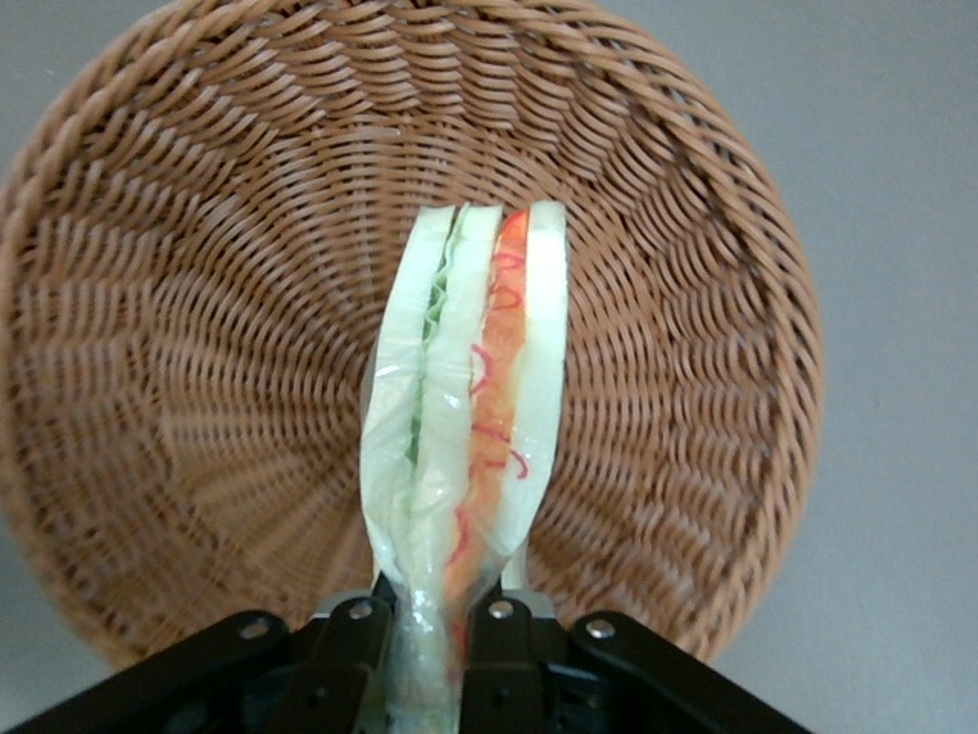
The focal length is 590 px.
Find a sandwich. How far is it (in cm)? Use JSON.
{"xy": [466, 428], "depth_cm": 13.9}
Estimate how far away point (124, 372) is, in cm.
23.9
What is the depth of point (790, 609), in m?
0.27
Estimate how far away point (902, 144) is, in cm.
23.8
